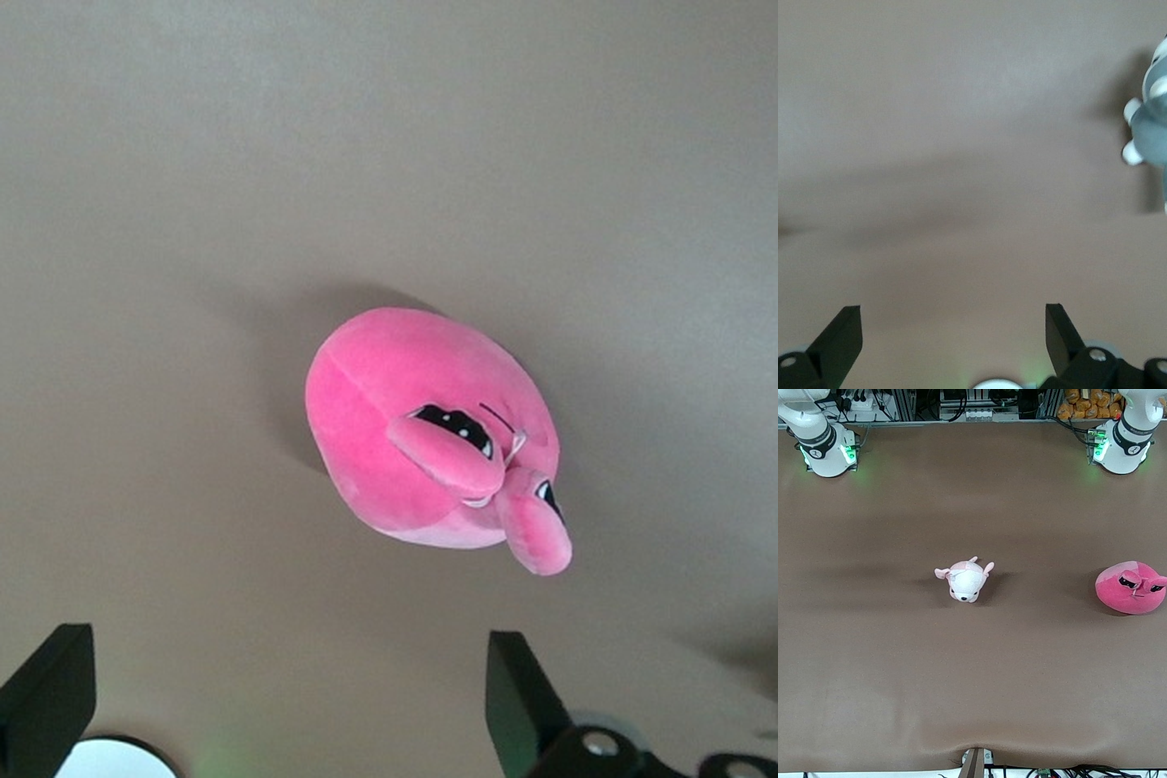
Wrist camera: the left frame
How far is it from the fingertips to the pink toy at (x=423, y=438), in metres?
Around 0.197 m
